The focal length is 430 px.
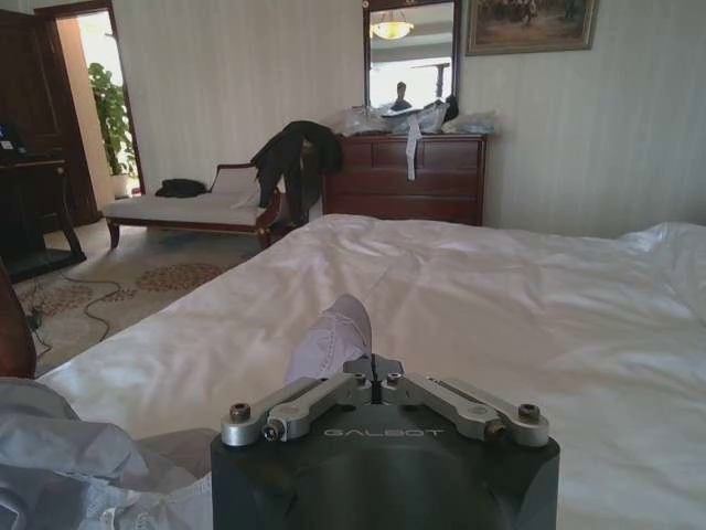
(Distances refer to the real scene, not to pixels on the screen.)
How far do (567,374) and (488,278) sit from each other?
1.382 feet

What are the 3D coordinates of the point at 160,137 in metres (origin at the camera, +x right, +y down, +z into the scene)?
(-1.821, -1.275, 4.188)

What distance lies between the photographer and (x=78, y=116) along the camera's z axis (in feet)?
15.428

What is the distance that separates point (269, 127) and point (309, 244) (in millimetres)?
2733

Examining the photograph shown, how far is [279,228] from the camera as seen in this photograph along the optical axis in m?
3.374

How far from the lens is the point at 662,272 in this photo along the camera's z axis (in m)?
1.072

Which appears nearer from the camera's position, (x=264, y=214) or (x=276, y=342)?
(x=276, y=342)

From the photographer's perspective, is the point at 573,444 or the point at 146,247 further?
the point at 146,247

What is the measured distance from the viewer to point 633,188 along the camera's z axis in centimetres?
302.1

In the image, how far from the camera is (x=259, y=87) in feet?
12.092

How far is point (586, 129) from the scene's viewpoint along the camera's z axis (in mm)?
3004

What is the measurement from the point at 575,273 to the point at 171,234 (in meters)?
3.880

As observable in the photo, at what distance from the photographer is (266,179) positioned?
119.93 inches

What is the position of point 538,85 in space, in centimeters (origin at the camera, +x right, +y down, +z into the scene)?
(135.1, -128.7, 301.6)

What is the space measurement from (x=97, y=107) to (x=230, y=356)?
18.079 feet

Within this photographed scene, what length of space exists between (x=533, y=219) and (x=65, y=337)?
10.393ft

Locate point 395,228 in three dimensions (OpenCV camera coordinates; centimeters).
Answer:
(17.0, -14.1, 152.5)

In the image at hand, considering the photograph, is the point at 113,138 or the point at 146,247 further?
the point at 113,138

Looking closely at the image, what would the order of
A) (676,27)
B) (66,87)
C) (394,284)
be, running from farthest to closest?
(66,87) > (676,27) > (394,284)

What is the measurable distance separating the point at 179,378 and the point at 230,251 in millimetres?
3068

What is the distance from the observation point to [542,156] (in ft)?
10.328

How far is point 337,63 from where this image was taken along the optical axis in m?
3.414

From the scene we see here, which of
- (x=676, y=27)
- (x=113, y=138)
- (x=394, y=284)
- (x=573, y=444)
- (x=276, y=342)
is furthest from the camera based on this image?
(x=113, y=138)
